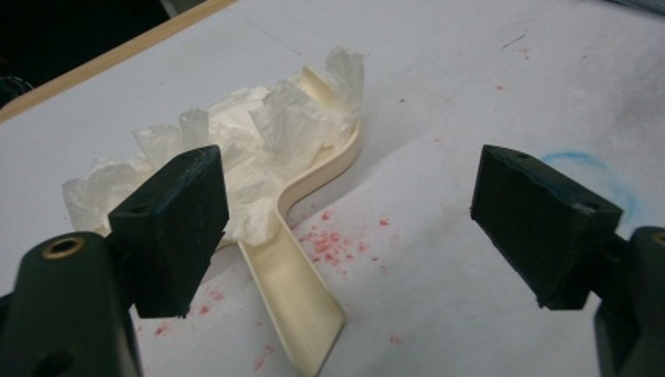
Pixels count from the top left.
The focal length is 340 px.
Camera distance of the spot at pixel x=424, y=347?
The spot at pixel x=424, y=347 sits about 5.6 inches away.

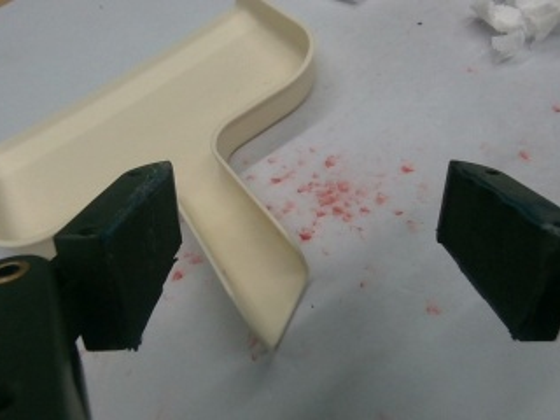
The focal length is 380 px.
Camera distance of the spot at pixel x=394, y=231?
The spot at pixel x=394, y=231 sits about 5.6 inches away.

